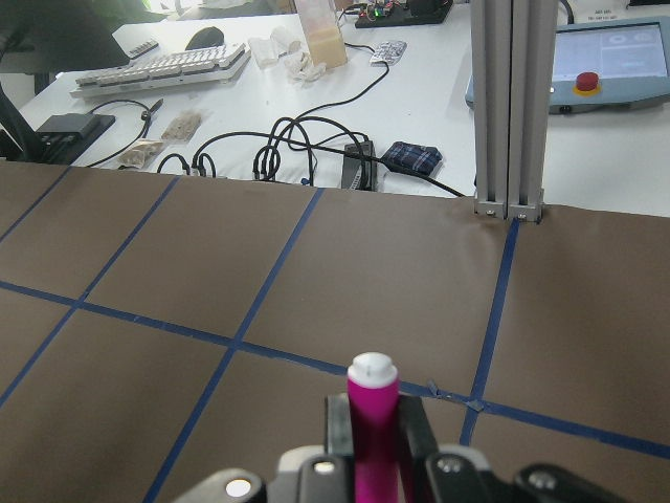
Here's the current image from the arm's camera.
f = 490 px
So how far away from us is pixel (332, 138) in this picture? Answer in a sentence. -> It's 31.7 inches away.
What's the camera's distance to pixel (13, 386)? Answer in a sentence. -> That's 21.4 inches.
What is the depth value of pixel (575, 375)? Answer in a sentence. -> It's 15.9 inches away.
Estimate the true distance between pixel (168, 41) and pixel (559, 69). Answer in a sentence. -> That's roughly 39.7 inches.
I need the actual distance from pixel (202, 77) to pixel (332, 138), not the on-screen one. Tell me briefly. -> Close to 16.8 inches.
Taking depth into account, what's the distance between pixel (575, 375) and pixel (558, 192)? Tell me briefly. -> Looks like 11.7 inches.
Guess how far pixel (168, 41) is from the lens. Tell me briefly. -> Depth: 51.0 inches.
